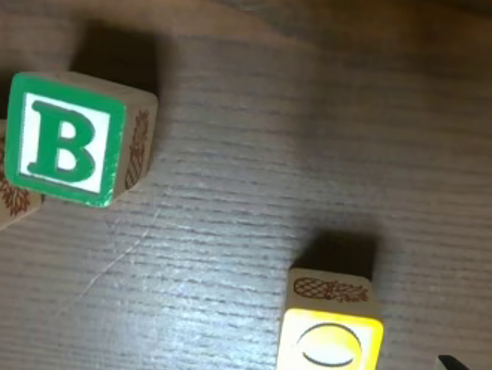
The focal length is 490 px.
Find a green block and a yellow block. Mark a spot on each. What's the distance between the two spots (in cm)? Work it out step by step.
Green block: pixel (79, 133), depth ≈ 12.6 cm
Yellow block: pixel (331, 342), depth ≈ 14.3 cm
Difference in the image plane ≈ 8.9 cm
Depth difference = 14.3 − 12.6 = 1.7 cm
Straight-line distance = √(difference in the image plane² + depth difference²) = √(8.9² + 1.7²) = 9.1 cm
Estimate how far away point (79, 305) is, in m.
0.176
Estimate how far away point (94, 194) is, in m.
0.131
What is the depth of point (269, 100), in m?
0.152
